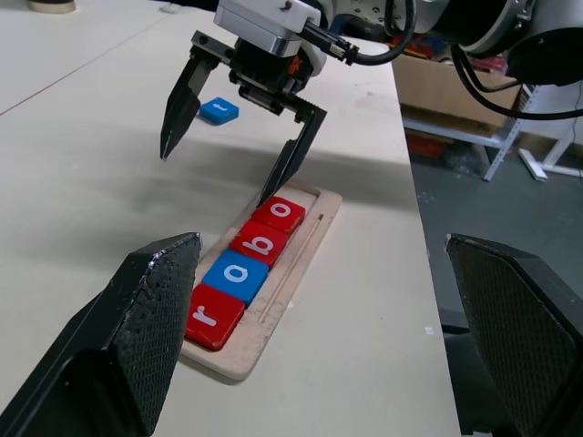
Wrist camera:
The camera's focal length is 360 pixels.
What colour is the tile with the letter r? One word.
Red
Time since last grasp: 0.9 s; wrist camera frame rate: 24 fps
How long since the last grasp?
It has been 0.9 s since the last grasp.
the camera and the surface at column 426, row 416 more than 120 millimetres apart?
Yes.
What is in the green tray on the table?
The tray is pale wood, not green; it holds letter tiles.
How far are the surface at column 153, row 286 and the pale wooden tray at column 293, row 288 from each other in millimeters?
Approx. 175 millimetres.
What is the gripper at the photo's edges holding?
It is holding nothing, as its jaws are open and empty.
